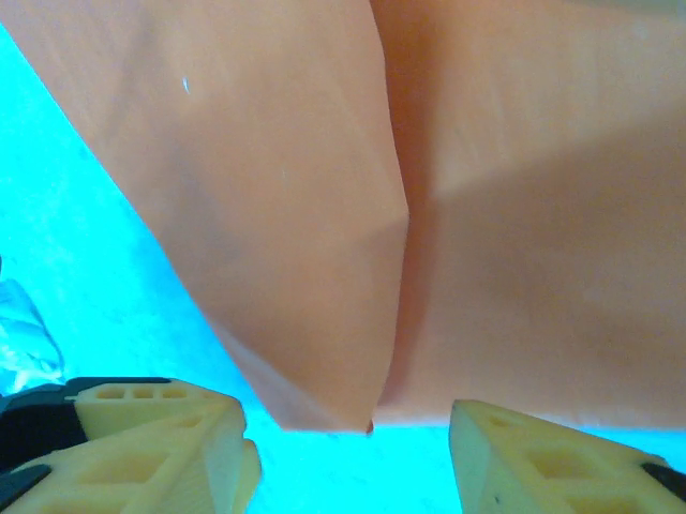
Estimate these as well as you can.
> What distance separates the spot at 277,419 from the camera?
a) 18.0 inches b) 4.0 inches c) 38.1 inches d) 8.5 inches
d
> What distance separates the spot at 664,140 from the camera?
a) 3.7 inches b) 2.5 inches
a
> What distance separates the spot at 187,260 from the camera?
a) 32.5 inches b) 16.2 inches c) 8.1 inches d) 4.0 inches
c
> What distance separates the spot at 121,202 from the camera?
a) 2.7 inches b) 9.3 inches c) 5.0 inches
b
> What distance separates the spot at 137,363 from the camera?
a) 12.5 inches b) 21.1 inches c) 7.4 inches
a
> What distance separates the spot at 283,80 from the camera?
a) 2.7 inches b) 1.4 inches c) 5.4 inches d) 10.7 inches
c
